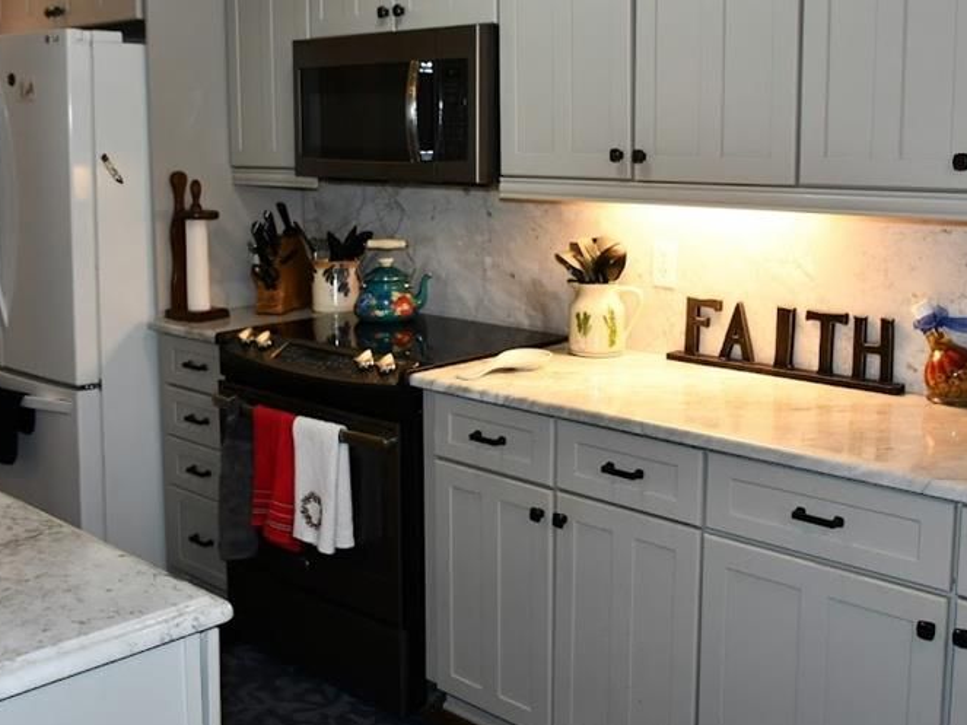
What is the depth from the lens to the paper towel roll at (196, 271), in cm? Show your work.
Edge pixels: (196, 218), (198, 313)
Actual span across the line of sight ≈ 29.7 cm
Span in pixels = sqrt((198 - 196)^2 + (313 - 218)^2) = 95 px
Focal length ≈ 1210 px
Depth = focal length * actual span / span in pixels = 1210 * 29.7 / 95 = 378.3 cm
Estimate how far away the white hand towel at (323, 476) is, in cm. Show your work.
Edge pixels: (322, 420), (324, 554)
Actual span across the line of sight ≈ 33.2 cm
Span in pixels = sqrt((324 - 322)^2 + (554 - 420)^2) = 134 px
Depth = focal length * actual span / span in pixels = 1210 * 33.2 / 134 = 299.8 cm
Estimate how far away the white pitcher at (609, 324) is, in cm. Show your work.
Edge pixels: (569, 309), (639, 309)
Actual span across the line of sight ≈ 18.2 cm
Span in pixels = 639 - 569 = 70 px
Depth = focal length * actual span / span in pixels = 1210 * 18.2 / 70 = 314.6 cm
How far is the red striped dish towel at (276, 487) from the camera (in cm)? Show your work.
Edge pixels: (271, 408), (276, 545)
Actual span across the line of sight ≈ 35.7 cm
Span in pixels = sqrt((276 - 271)^2 + (545 - 408)^2) = 137 px
Depth = focal length * actual span / span in pixels = 1210 * 35.7 / 137 = 315.3 cm
